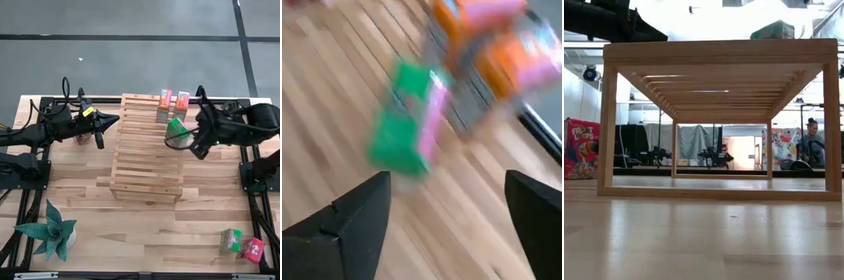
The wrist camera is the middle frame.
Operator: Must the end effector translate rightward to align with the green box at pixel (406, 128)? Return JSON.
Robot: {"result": false}
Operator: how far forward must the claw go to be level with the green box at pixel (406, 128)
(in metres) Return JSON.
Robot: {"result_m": 0.061}
